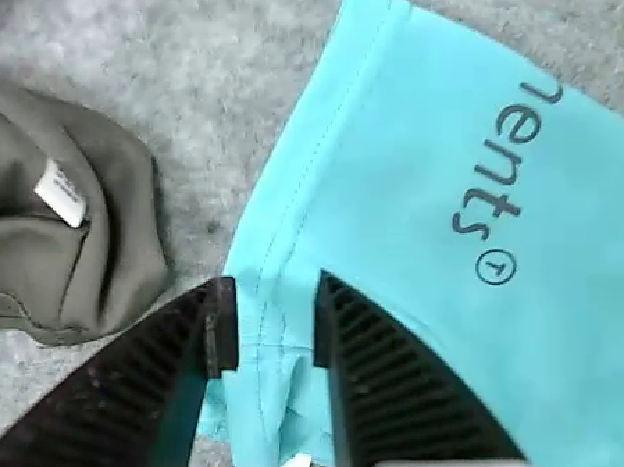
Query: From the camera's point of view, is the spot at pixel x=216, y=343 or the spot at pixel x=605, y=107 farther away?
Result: The spot at pixel x=605, y=107.
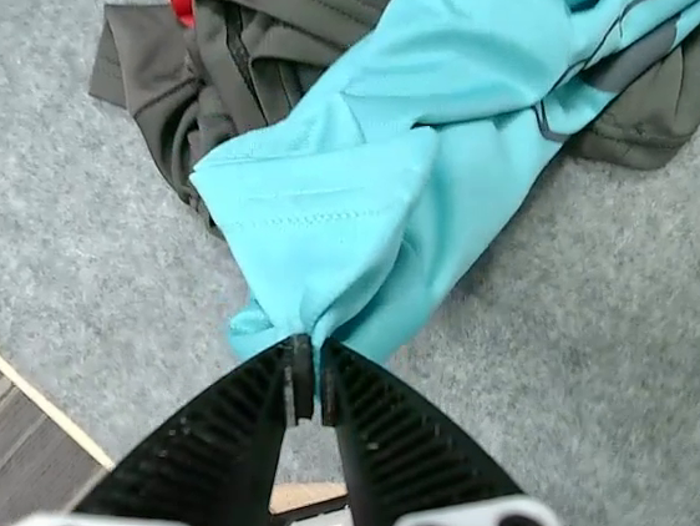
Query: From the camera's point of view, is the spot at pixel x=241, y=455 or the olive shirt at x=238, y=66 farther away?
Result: The olive shirt at x=238, y=66.
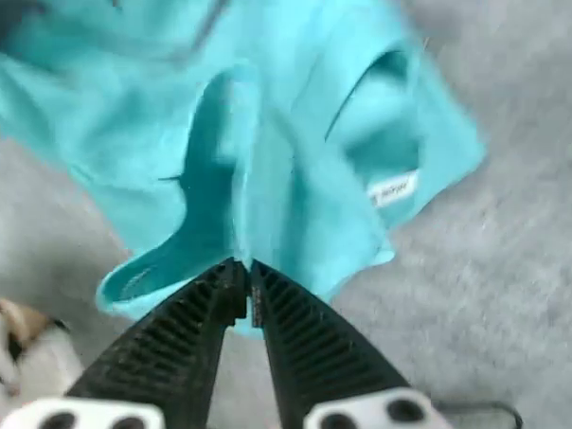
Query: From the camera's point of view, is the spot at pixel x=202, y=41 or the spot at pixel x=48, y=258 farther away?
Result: The spot at pixel x=48, y=258.
